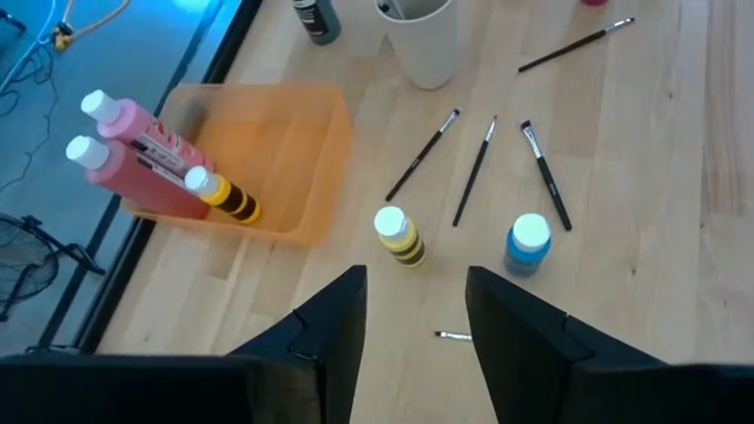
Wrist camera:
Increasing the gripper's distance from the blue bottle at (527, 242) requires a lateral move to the left.
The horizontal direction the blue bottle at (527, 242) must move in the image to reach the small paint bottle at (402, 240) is left.
